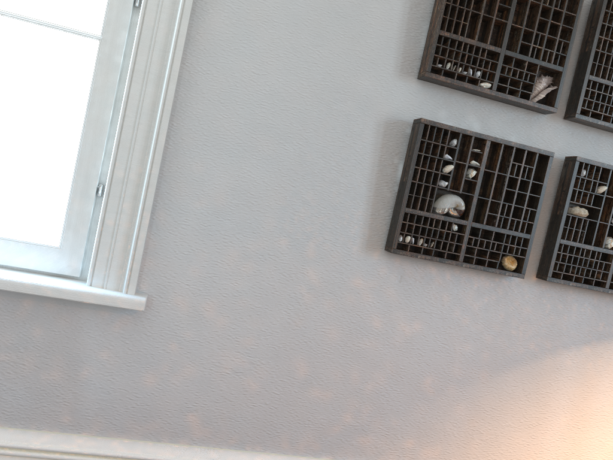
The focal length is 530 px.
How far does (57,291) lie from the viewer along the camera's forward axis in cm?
140

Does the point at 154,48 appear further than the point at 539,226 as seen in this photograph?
No

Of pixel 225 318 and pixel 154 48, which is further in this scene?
pixel 225 318

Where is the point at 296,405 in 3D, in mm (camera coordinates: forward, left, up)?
(1628, 32, -549)

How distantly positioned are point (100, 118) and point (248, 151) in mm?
422

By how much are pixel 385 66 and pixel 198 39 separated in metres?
0.56

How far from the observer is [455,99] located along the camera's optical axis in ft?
5.53

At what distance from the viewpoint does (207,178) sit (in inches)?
60.3

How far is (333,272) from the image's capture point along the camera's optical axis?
1.63 m

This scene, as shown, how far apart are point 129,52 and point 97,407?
1013 millimetres

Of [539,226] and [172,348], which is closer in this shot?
[172,348]

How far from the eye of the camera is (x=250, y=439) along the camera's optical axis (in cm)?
160

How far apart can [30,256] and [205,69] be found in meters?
0.72

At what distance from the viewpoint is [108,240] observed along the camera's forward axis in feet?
4.81

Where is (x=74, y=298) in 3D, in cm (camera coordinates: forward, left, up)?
(141, 62, -19)

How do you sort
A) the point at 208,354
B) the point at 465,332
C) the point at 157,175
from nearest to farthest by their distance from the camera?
the point at 157,175 → the point at 208,354 → the point at 465,332

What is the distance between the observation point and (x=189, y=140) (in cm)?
151

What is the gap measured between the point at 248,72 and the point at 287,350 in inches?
32.7

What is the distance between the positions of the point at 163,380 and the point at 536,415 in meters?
1.25

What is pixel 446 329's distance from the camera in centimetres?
172

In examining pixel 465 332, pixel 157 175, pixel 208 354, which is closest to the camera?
pixel 157 175

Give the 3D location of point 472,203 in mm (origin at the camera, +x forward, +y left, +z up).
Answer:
(1644, -514, 70)

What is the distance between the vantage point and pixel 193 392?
5.11ft
